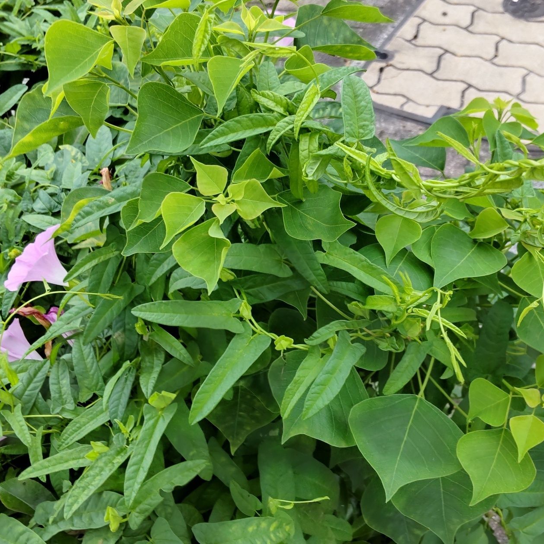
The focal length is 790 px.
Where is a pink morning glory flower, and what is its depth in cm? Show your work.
Location: (37, 262)
Edges: (10, 290), (59, 224)
Size in the image = sqrt((59 - 10)^2 + (290 - 224)^2) = 82 px
Real size: about 5.1 cm
Distance = focal length * real size / size in the image = 790 * 5.1 / 82 = 49.1 cm
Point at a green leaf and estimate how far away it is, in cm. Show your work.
Location: (405, 439)
Edges: (350, 415), (459, 464)
Size in the image = sqrt((459 - 350)^2 + (464 - 415)^2) = 120 px
Real size: about 6.7 cm
Distance = focal length * real size / size in the image = 790 * 6.7 / 120 = 44.1 cm
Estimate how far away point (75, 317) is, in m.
0.477
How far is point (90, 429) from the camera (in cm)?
46.8
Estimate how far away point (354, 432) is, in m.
0.439
